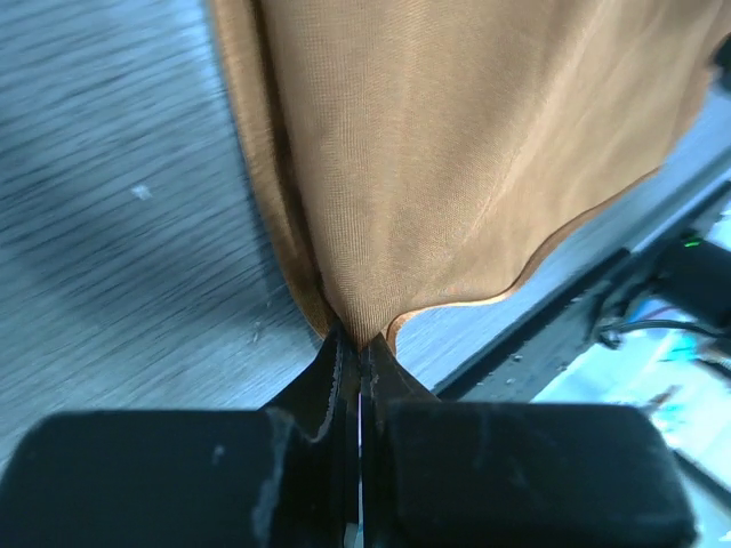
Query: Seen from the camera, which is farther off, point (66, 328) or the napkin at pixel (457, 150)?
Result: The napkin at pixel (457, 150)
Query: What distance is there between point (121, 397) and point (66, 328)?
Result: Roughly 2.9cm
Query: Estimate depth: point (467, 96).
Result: Roughly 13.3cm
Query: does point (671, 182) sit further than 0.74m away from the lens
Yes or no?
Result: No
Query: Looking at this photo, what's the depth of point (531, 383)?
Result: Roughly 35.8cm
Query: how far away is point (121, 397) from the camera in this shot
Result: Roughly 11.6cm
